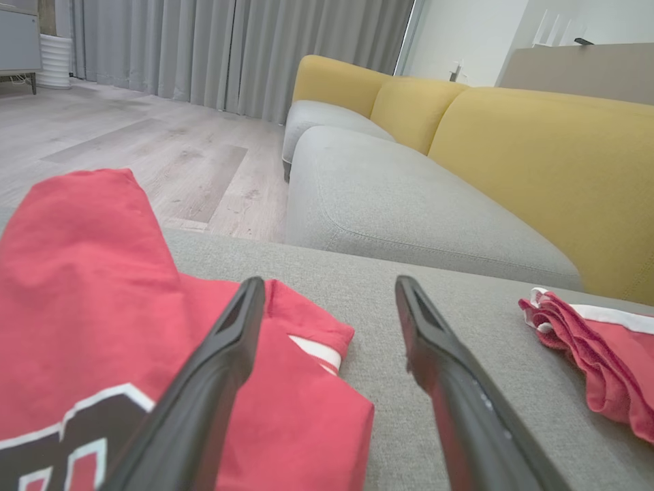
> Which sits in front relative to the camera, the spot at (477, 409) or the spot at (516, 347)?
the spot at (477, 409)
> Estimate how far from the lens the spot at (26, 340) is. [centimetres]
10.8 centimeters
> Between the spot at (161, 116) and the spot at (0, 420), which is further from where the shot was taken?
the spot at (161, 116)
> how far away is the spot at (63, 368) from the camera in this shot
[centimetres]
10.1 centimeters
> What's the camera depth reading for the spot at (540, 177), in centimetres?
87.2 centimeters
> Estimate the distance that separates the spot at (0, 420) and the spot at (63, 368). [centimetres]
2.4 centimeters
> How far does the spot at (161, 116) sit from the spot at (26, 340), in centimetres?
273.8 centimeters
